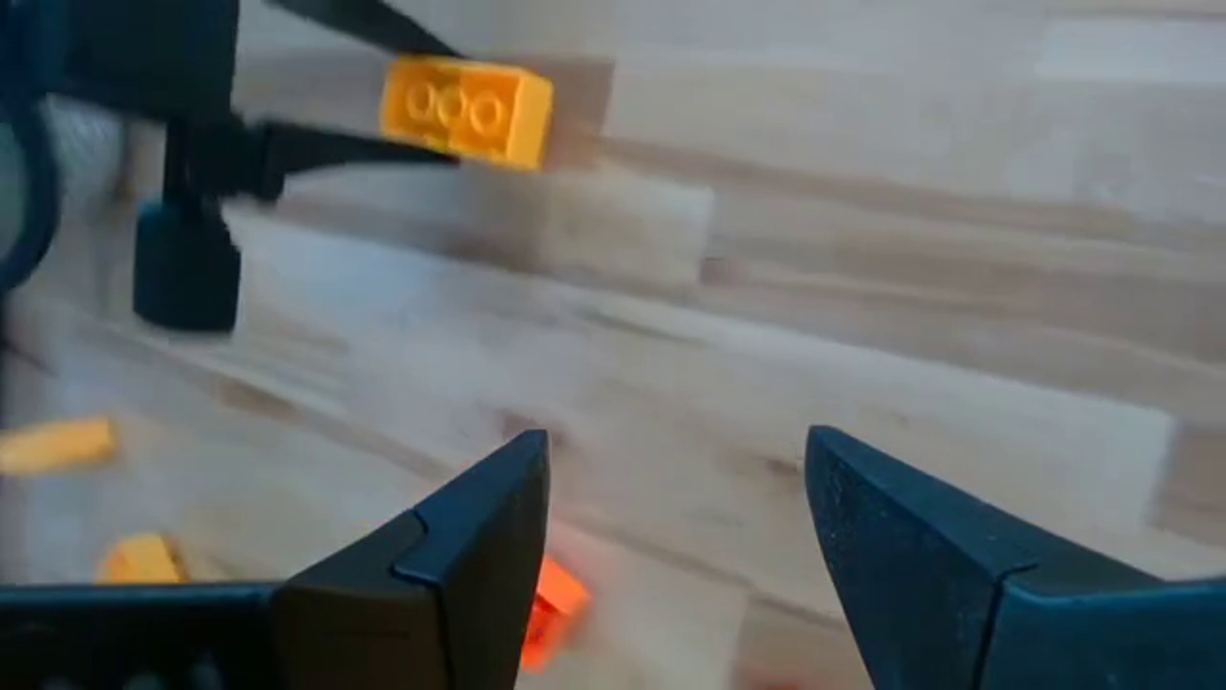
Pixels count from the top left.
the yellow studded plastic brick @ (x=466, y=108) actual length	6.1cm.
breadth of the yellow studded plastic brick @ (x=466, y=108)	3.2cm.
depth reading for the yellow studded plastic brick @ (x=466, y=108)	22.1cm.
